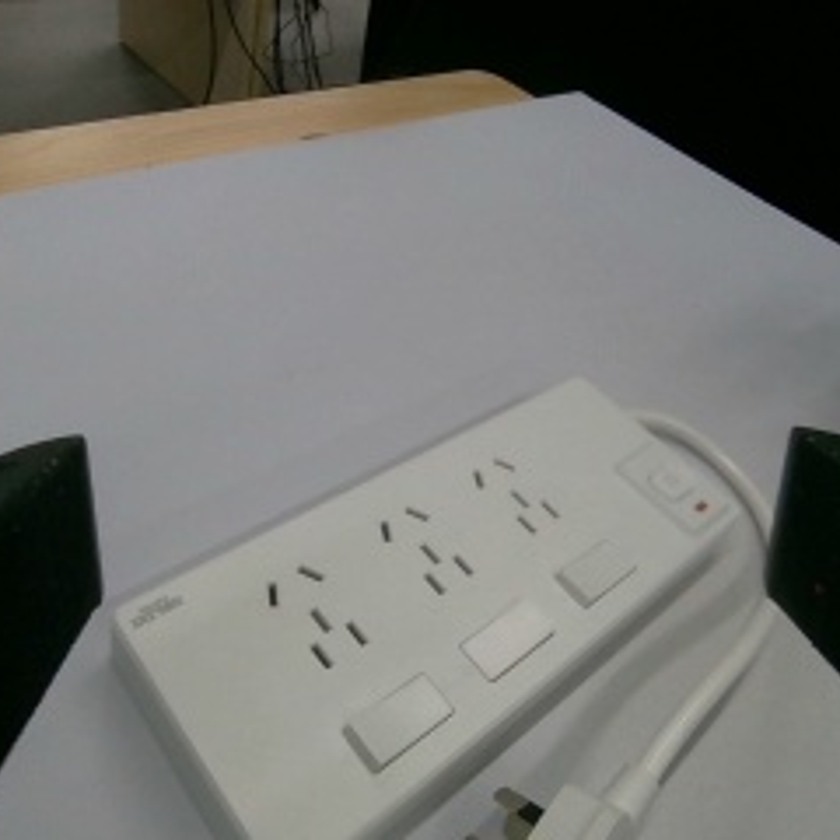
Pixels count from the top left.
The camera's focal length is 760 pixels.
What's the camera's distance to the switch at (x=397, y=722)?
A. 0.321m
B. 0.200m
B
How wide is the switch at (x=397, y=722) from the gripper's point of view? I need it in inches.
0.6in.
